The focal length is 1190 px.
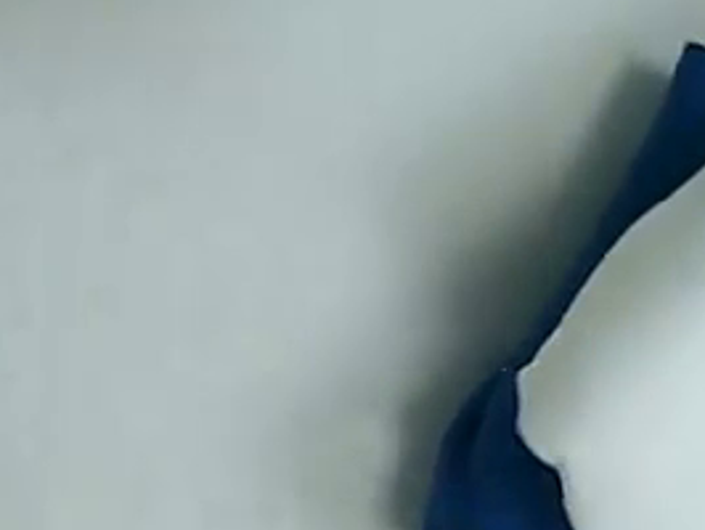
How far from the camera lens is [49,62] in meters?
0.242

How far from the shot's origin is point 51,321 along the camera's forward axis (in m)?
0.244

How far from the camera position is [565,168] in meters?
0.244

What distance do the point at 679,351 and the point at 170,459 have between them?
110 mm

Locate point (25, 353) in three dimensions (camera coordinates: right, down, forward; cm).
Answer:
(-6.3, 1.8, 24.5)

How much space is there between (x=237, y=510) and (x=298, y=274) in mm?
50

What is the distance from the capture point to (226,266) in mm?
244

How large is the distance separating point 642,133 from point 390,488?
90 mm

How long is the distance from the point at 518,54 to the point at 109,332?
97 millimetres

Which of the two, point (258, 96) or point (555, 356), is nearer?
point (555, 356)

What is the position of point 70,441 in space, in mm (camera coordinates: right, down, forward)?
(-55, 35, 246)

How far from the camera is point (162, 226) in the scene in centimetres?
24.4

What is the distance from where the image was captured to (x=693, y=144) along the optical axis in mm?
222

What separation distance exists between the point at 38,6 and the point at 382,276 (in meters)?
0.080

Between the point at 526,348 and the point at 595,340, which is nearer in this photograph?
the point at 595,340

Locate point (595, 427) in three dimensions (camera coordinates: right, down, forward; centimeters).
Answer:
(3.8, 2.5, 18.3)

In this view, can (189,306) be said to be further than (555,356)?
Yes

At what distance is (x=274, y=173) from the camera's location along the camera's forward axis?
243mm

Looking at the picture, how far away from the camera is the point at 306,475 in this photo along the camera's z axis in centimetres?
24.7

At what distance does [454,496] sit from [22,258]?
0.094 m

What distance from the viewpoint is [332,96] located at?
0.797 feet
